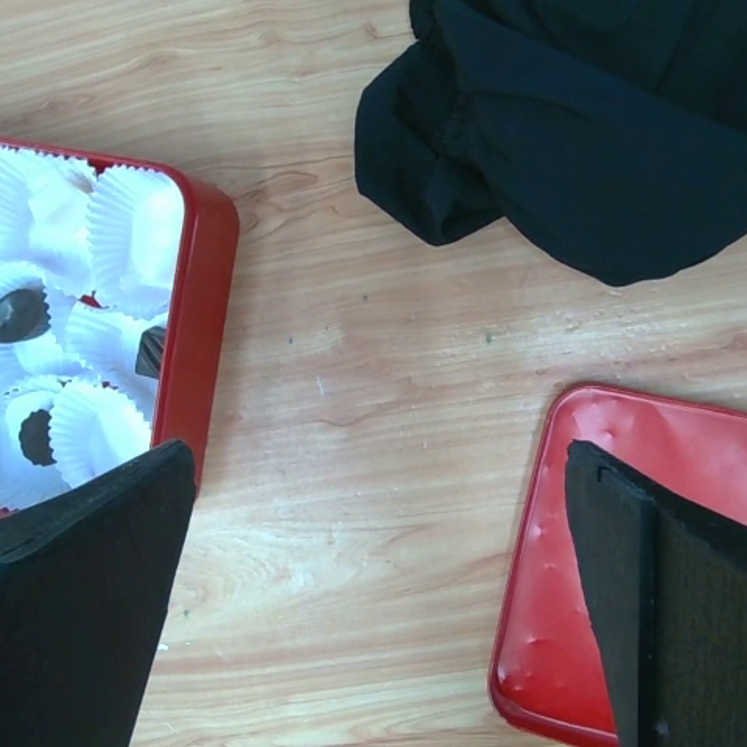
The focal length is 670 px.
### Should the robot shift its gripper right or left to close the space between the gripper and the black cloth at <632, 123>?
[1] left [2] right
2

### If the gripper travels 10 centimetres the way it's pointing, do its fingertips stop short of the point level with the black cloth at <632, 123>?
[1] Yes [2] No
1

